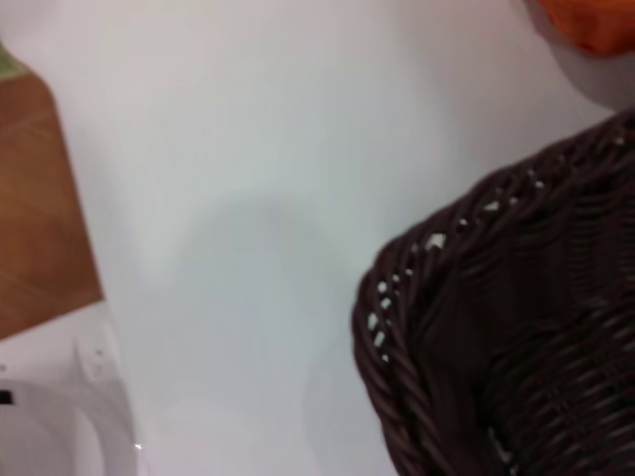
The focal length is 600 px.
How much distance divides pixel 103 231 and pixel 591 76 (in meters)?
0.249

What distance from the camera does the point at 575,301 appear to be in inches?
10.44

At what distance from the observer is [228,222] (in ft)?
0.976

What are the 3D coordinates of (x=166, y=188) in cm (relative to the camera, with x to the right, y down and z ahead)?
(-7.7, -2.5, 30.8)

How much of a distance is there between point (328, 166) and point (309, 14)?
0.280ft

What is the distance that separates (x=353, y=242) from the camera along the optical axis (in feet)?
0.934

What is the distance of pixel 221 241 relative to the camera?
0.295 metres

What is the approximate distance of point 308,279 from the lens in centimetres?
28.4

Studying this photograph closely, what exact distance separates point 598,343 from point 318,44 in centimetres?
19.6

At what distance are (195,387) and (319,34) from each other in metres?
0.187

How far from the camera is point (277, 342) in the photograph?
279 mm

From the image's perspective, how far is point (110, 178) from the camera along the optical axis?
1.033 ft

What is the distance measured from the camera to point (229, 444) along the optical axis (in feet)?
0.895

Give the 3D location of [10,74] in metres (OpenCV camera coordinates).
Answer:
(-0.170, -0.091, 0.339)

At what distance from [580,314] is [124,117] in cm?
24.5

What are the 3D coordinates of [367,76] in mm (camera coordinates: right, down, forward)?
(25, -81, 305)

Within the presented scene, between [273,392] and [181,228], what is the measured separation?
0.304 ft

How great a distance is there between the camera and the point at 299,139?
302mm
